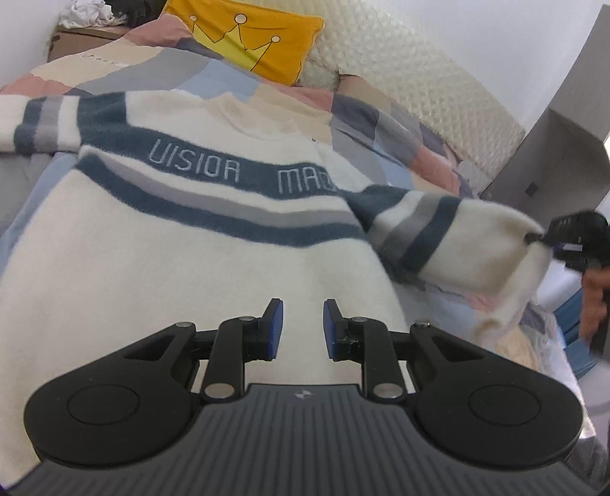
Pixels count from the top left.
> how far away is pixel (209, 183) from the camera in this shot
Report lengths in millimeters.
342 mm from the camera.
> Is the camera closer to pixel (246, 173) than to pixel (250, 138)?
Yes
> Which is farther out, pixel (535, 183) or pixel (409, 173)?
That's pixel (535, 183).
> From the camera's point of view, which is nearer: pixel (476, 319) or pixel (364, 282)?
pixel (364, 282)
